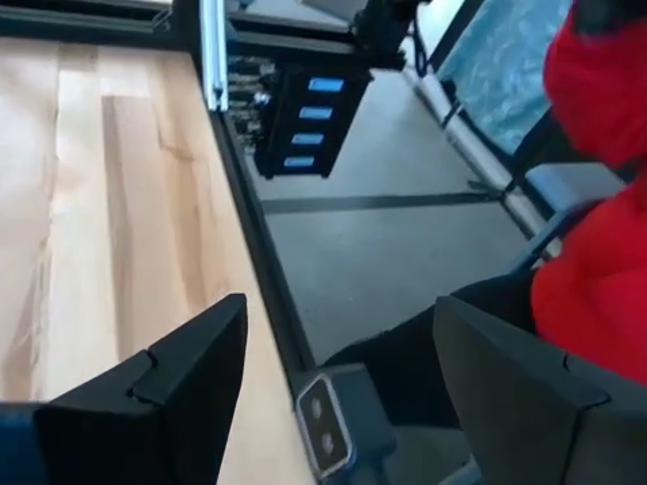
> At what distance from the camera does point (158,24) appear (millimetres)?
457mm
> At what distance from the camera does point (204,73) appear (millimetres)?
427mm
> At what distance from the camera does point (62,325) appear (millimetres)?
248mm
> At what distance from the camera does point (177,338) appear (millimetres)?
80mm
